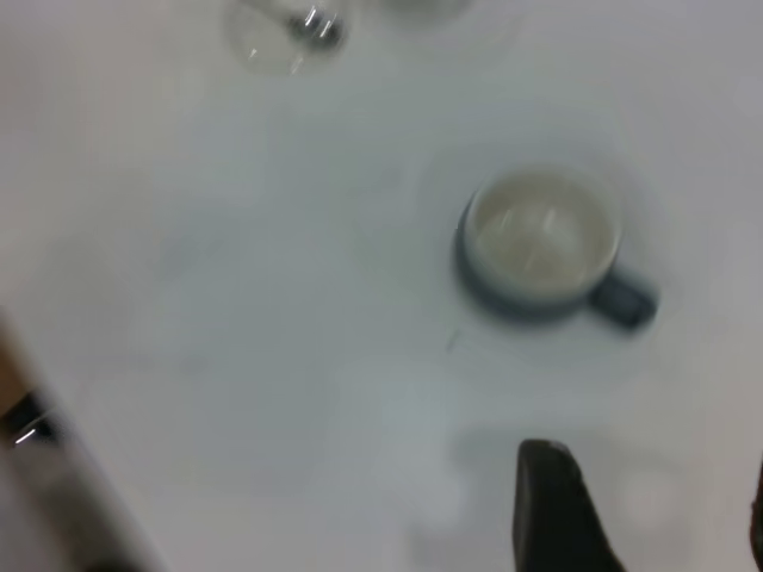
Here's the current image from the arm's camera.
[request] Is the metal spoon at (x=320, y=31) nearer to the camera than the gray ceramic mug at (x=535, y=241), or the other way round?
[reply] The gray ceramic mug
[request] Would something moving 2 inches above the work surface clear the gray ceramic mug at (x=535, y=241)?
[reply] No
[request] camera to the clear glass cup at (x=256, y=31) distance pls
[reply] 19.9 inches
